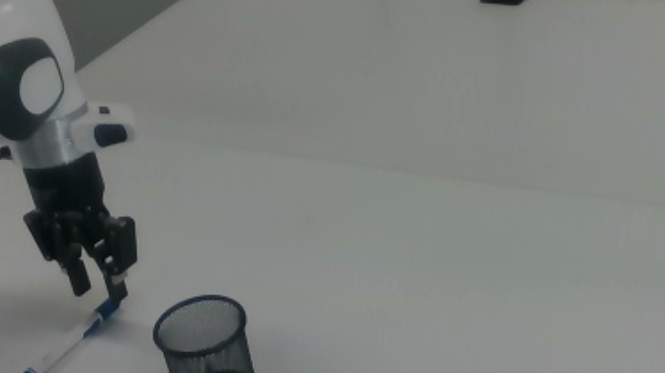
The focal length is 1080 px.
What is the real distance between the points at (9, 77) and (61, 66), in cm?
10.2
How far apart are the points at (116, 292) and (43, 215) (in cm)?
11.4
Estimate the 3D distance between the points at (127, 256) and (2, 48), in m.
0.278
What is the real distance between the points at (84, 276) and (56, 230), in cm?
8.1
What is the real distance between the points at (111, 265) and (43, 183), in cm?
11.8
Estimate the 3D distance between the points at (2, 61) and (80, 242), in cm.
25.0
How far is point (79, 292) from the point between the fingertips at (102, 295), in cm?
2.8
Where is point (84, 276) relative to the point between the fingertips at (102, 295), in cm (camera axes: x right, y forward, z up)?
-2.3, 1.1, 2.1
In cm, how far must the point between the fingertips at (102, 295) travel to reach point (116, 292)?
3.6
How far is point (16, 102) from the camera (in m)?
0.971
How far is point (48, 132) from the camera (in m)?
1.072
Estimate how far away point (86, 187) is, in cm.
112.0
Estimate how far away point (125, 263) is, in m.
1.154
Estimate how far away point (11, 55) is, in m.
0.976
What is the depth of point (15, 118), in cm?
97.6
